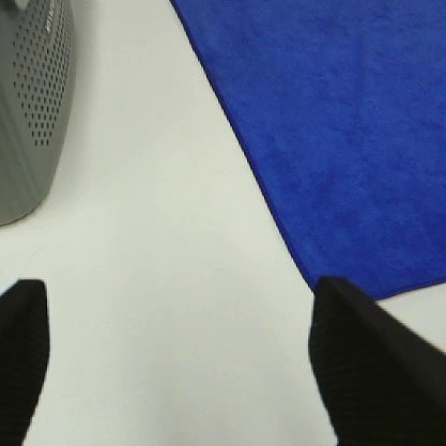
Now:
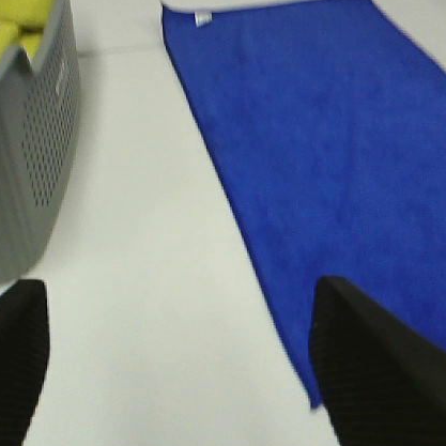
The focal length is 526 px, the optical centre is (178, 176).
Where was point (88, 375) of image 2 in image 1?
[101, 310]
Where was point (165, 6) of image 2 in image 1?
out of view
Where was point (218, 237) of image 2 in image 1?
[225, 169]
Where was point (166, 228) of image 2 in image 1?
[171, 163]
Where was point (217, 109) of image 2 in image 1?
[218, 41]
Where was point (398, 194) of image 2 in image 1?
[410, 112]
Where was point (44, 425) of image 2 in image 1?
[61, 358]
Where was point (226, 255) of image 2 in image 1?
[233, 185]
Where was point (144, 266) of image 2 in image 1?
[151, 202]
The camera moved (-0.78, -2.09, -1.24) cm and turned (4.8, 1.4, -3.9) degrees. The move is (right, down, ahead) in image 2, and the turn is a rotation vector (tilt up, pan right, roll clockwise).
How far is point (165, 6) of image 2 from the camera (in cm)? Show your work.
Match in image 1: out of view, so can't triangulate
Estimated depth ≈ 79.5 cm
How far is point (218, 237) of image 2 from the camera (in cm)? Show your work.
Match in image 1: (225, 169)
Lens distortion: small
Corrected for the turn = (225, 169) rotated by (-4.8, -1.4, 3.9) degrees = (211, 216)
Disparity in y = 216 − 237 = -21 px
Pixels from centre = 216 − 176 = 40 px
Depth = (focal length × move down − pixels from centre × move ahead) / disparity = (526 × (-2.09) − 40 × (-1.24)) / (-21) = (-1099.34 − (-49.6)) / (-21) = -1049.74 / (-21) = 50.0 cm
